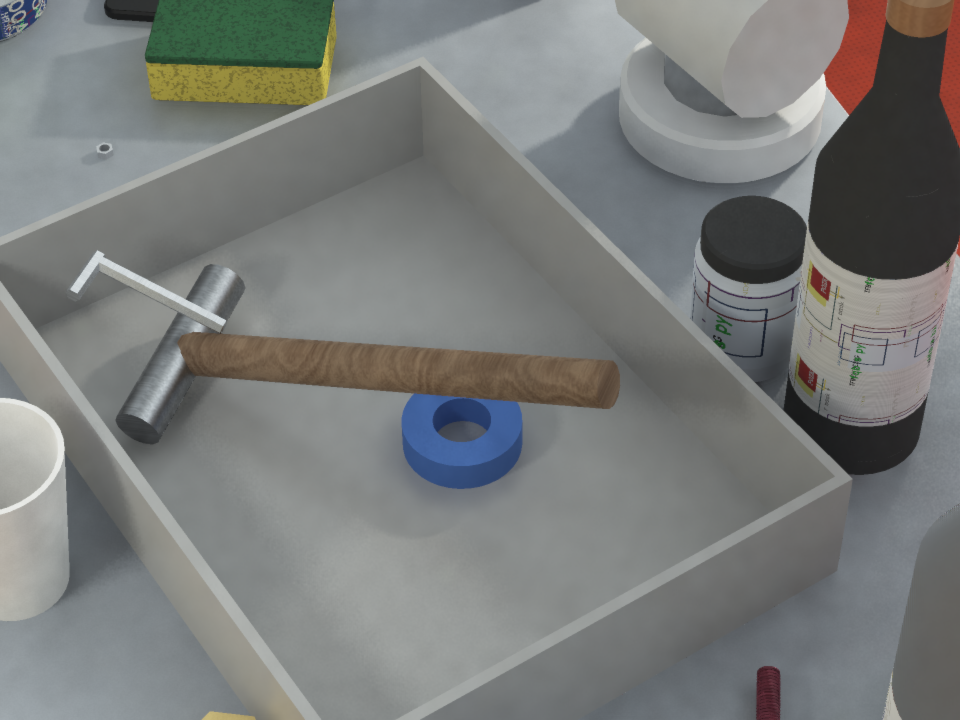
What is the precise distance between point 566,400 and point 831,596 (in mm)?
178

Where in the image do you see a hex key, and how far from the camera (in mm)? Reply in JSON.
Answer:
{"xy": [142, 286], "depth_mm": 1233}

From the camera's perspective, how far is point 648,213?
136.3 cm

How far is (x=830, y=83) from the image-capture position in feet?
9.418

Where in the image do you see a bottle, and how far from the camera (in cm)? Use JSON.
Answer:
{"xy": [879, 255], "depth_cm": 109.9}

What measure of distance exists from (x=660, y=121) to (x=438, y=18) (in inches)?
8.05

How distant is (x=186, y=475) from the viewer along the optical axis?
48.09 inches

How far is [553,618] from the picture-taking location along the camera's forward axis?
1153 mm

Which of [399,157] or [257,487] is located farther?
[399,157]

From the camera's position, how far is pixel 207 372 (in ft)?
4.058

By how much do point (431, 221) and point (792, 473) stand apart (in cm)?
30.9

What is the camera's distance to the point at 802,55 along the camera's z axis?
1.338m

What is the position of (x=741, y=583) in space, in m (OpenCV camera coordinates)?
(0.131, 0.112, 1.123)

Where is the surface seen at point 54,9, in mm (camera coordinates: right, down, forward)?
(-286, -235, 1506)

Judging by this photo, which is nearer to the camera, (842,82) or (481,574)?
(481,574)

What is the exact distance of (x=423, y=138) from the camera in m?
1.386

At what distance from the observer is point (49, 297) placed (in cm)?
128.9

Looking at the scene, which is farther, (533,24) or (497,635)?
(533,24)

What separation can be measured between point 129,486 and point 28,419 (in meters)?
0.061
